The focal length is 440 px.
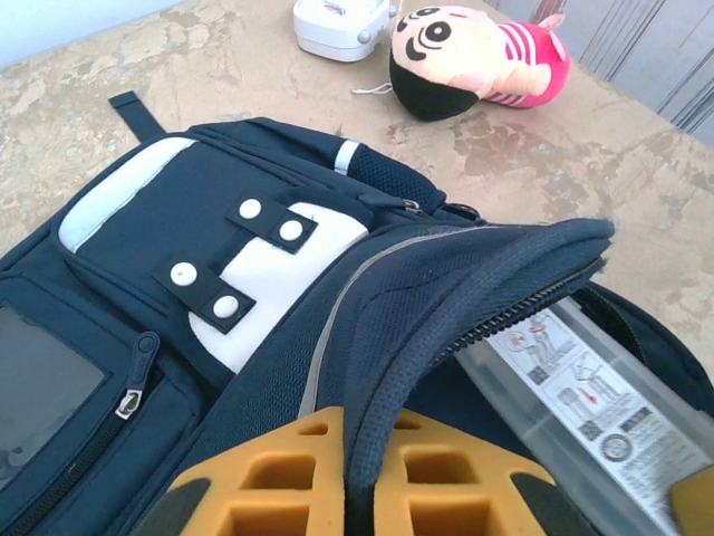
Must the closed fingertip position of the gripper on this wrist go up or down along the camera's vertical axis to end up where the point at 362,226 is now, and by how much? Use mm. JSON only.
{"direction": "up", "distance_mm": 61}

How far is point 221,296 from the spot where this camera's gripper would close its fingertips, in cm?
17.4

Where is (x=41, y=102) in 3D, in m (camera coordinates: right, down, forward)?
(-0.295, -0.157, 0.410)

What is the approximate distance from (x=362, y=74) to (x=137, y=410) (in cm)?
39.2

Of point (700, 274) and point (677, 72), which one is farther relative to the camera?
point (677, 72)

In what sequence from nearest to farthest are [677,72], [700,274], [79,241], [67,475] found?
1. [67,475]
2. [79,241]
3. [700,274]
4. [677,72]

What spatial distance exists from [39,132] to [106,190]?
0.180 m

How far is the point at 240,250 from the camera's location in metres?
0.268

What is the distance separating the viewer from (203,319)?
242mm

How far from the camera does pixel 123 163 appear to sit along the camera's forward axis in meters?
0.298

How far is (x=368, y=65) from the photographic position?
476 mm

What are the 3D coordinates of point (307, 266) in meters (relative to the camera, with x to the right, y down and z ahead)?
(-0.028, -0.001, 0.263)

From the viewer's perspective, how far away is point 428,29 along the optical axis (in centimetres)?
37.5

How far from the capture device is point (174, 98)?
428 mm

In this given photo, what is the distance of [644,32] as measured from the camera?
1.649ft

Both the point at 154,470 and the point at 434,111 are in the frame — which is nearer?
the point at 154,470

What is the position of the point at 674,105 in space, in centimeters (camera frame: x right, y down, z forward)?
(38.7, -19.6, 52.2)

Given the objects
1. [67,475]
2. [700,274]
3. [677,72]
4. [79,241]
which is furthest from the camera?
[677,72]

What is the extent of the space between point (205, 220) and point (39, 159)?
0.216 m

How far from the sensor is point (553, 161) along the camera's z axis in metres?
0.432

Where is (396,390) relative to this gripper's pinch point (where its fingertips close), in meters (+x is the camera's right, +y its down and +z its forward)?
(0.005, -0.016, -0.025)

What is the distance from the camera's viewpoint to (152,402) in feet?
0.737

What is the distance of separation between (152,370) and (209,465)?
0.187 meters

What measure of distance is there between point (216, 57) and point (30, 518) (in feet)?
1.408

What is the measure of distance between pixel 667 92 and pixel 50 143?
0.669 metres

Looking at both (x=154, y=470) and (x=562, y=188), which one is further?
(x=562, y=188)

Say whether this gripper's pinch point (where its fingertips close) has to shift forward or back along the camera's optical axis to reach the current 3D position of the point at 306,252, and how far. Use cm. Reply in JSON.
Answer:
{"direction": "forward", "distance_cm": 17.5}
